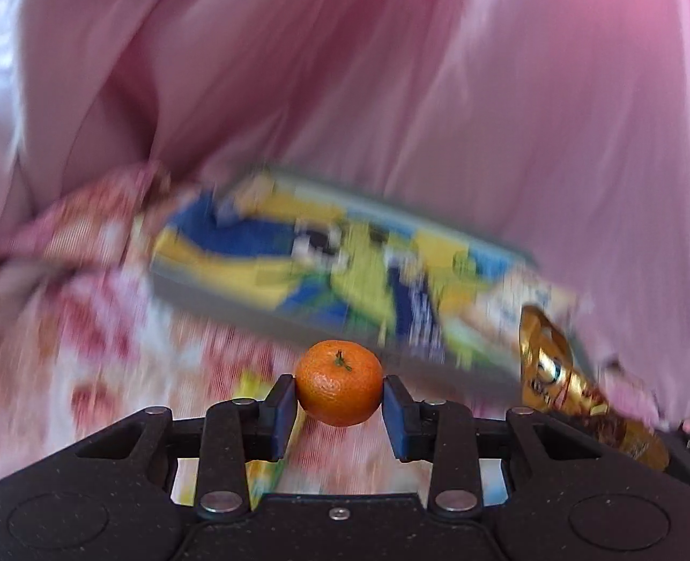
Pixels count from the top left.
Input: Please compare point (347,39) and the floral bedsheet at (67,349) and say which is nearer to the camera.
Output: The floral bedsheet at (67,349) is closer.
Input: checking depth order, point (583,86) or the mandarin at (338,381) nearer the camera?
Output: Pretty sure it's the mandarin at (338,381).
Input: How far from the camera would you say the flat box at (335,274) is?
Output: Close to 356 mm.
